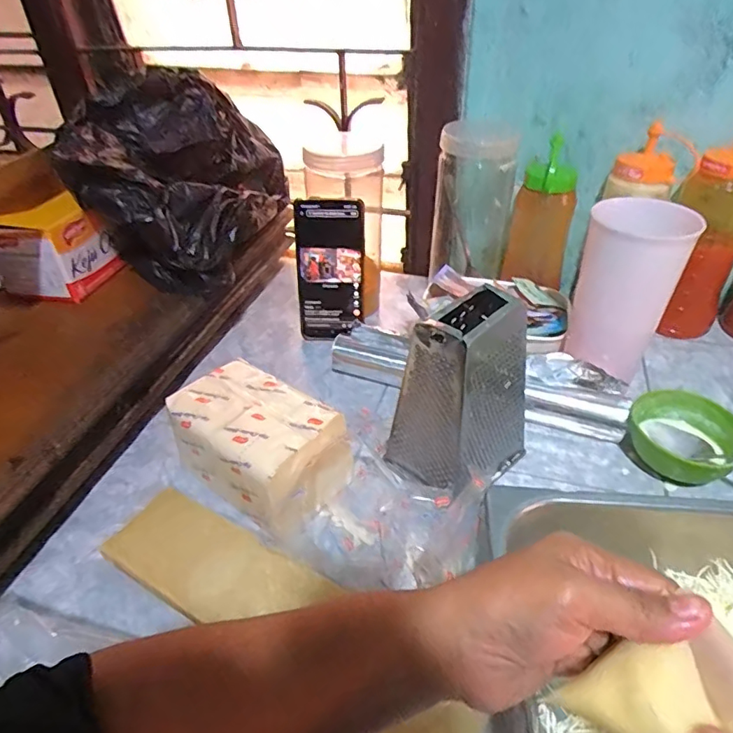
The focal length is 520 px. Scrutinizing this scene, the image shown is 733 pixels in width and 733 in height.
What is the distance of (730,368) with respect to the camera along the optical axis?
0.587 metres

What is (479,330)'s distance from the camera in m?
0.364

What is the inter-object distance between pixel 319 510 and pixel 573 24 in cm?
55.1

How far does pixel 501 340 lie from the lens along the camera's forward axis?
0.387m

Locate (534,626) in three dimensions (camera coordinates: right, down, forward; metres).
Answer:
(0.070, 0.109, 0.216)

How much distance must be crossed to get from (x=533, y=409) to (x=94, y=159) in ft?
1.600

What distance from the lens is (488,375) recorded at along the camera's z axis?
15.32 inches

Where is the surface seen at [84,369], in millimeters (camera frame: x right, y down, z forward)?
(-254, 3, 465)

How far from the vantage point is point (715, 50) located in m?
0.518

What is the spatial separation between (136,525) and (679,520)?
0.446 metres

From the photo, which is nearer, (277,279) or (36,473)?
(36,473)

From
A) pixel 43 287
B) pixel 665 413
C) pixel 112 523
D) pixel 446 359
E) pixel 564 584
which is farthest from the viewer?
pixel 43 287

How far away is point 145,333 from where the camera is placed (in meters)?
0.500

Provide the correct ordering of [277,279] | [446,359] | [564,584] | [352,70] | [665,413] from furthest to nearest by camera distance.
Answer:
[277,279] → [352,70] → [665,413] → [446,359] → [564,584]

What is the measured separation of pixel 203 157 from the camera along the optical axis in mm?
624

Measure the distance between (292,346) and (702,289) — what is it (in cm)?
48.7

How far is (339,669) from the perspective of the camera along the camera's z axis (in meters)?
0.240

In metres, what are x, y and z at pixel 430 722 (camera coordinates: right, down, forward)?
(0.038, 0.210, 0.305)

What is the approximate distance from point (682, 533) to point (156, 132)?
2.254 ft

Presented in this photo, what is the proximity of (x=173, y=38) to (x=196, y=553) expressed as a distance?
2.655 feet

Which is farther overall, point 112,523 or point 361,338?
point 361,338

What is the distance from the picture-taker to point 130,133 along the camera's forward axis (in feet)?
1.975

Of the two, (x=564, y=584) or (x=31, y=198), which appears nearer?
(x=564, y=584)
